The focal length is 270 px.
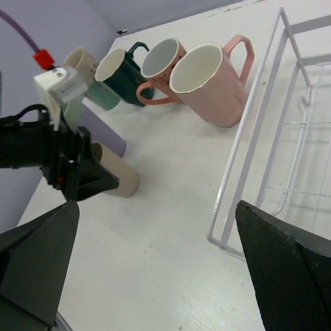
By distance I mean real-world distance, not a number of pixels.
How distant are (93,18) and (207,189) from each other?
0.720 metres

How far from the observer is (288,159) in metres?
0.355

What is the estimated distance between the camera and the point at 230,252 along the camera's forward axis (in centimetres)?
24.4

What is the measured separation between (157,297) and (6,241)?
1.113 feet

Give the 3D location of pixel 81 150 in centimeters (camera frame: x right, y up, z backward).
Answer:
(-10.1, 1.8, -32.5)

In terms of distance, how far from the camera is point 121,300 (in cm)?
41.8

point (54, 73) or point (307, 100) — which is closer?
point (54, 73)

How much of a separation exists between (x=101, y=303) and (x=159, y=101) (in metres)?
0.372

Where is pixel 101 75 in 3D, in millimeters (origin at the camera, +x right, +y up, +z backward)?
(-129, 182, -548)

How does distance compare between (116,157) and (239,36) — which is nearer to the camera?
(239,36)

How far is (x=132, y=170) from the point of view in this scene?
19.33 inches

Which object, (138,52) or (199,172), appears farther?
(138,52)

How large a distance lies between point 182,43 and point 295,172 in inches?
16.41

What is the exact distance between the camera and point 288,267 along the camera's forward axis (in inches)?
3.47

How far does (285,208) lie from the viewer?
33.0 cm

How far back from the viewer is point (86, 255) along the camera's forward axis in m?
0.510

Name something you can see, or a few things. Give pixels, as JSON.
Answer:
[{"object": "salmon mug", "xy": [162, 65]}]

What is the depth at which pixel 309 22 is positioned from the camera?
11.57 inches
